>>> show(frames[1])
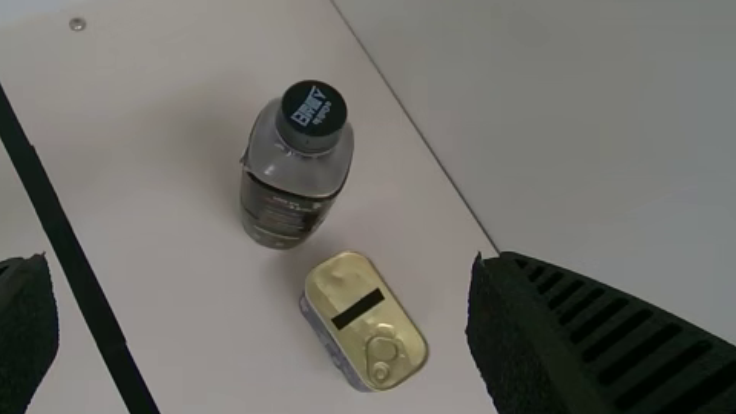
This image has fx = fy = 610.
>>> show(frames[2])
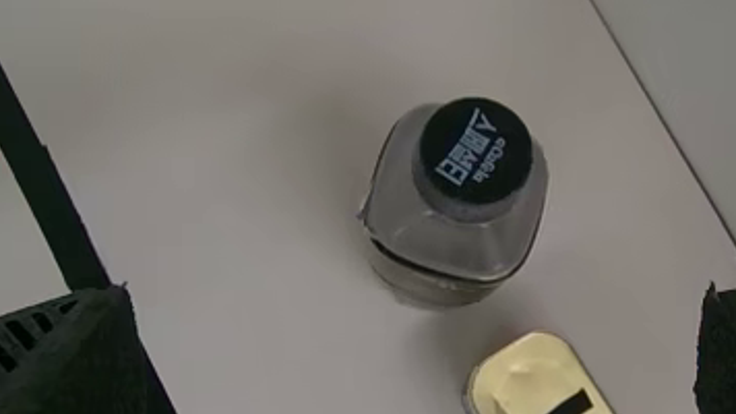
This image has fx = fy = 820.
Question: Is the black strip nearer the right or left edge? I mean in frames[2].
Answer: right

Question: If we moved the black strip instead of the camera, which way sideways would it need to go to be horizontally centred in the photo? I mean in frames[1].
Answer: right

